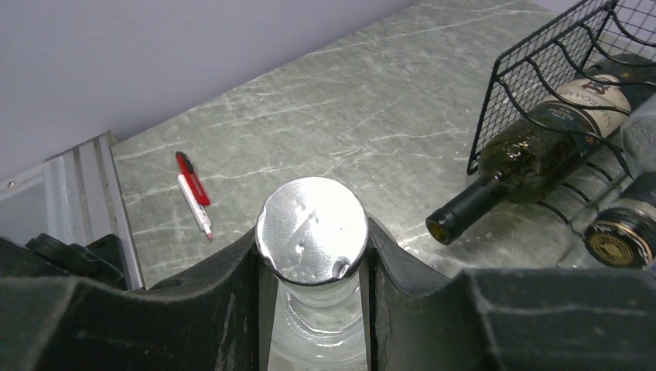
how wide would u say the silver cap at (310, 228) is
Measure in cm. ~3.3 cm
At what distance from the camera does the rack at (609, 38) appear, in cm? ~48.7 cm
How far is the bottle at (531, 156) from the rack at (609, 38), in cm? ~35.1 cm
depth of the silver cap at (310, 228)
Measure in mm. ~98 mm
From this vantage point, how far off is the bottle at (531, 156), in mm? ~298 mm
